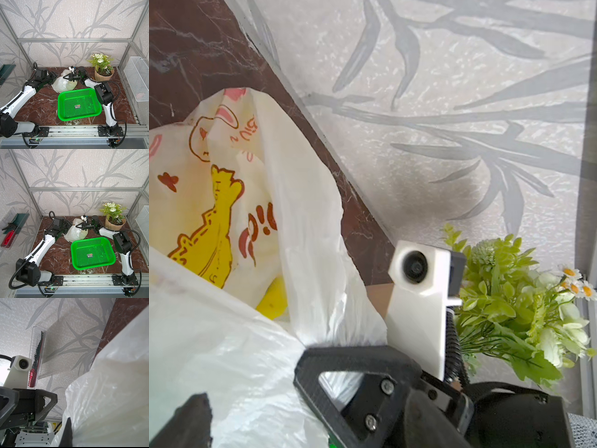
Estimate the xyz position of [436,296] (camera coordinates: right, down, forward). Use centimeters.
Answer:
(3.9, 4.6, 21.6)

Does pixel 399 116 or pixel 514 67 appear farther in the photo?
pixel 399 116

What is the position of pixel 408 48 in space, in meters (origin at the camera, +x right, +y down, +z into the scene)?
(0.040, -0.210, 0.420)

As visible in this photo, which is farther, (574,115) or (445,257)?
(574,115)

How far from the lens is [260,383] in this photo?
128 millimetres

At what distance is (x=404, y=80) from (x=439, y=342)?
359 mm

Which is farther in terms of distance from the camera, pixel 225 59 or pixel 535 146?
pixel 535 146

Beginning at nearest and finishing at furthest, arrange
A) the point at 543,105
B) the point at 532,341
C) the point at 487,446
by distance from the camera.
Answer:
the point at 487,446 → the point at 532,341 → the point at 543,105

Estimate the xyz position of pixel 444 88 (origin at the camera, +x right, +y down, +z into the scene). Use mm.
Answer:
(92, -175, 463)

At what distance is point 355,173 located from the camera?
634 mm

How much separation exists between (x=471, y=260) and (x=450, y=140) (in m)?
0.18

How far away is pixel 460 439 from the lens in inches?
3.01

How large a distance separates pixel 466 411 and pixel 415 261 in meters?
0.09

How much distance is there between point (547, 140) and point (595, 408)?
50.0 centimetres

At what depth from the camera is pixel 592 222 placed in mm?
645

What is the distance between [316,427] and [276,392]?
3.3 centimetres

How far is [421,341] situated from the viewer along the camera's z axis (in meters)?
0.22

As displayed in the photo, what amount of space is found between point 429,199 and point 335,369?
21.28 inches

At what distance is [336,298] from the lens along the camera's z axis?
0.558ft

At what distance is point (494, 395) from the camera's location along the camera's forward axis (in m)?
0.25

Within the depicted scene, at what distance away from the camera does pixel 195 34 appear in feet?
1.00

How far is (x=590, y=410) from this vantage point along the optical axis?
675 mm

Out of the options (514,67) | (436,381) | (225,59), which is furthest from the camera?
(514,67)
